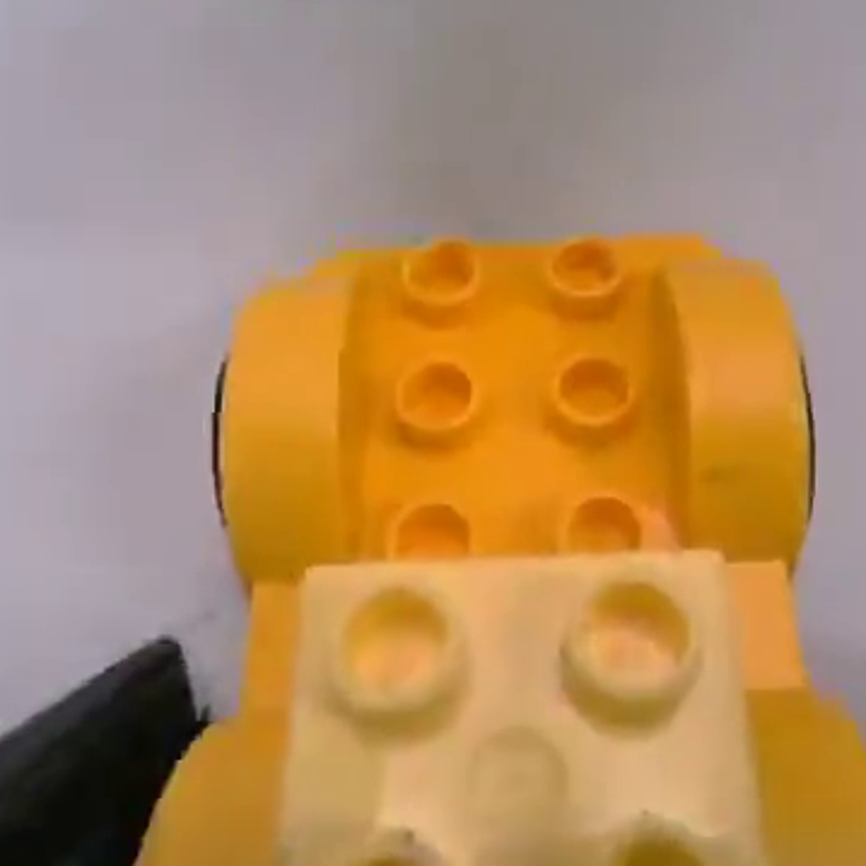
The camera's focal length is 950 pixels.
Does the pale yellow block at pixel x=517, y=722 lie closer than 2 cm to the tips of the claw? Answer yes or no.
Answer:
no
